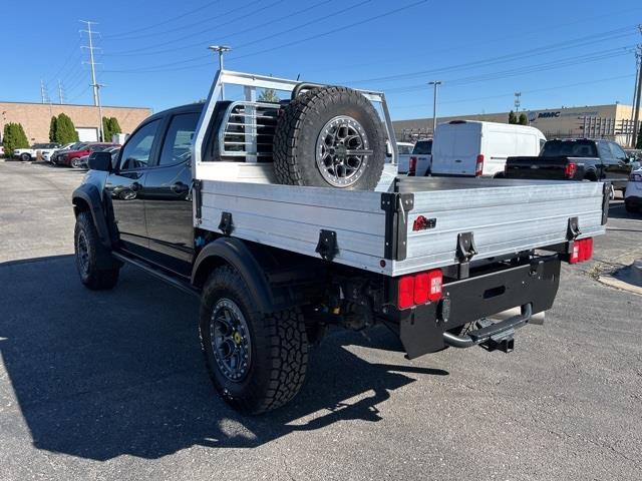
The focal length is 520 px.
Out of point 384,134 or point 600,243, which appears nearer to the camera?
point 384,134

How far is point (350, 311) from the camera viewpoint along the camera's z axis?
3062mm

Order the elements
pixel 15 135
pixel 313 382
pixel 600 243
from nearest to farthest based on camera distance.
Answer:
pixel 313 382 → pixel 600 243 → pixel 15 135

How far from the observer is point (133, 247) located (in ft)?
17.7

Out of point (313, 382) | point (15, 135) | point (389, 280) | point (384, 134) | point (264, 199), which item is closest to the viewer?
point (389, 280)

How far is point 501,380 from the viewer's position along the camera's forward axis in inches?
152

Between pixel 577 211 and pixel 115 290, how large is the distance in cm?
510

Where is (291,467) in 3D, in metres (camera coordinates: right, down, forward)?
(-0.16, 1.23, 2.80)

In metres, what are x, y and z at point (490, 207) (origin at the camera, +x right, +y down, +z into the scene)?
(0.88, -0.17, 2.70)

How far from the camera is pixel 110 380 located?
382cm

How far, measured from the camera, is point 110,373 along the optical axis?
3.94 metres

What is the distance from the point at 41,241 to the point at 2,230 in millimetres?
1754

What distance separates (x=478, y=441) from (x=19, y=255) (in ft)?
25.6

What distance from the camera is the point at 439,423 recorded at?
3.25 m

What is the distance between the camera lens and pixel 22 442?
3.02 m

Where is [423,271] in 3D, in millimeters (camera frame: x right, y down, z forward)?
(499, 148, 2516)

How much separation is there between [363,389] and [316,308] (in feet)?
2.76

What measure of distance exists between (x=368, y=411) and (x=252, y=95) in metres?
2.66

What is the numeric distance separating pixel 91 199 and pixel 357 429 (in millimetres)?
4181

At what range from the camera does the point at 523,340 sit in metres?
4.66

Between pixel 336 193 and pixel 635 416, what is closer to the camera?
pixel 336 193

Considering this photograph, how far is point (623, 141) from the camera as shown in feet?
187

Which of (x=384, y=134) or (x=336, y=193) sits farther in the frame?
(x=384, y=134)
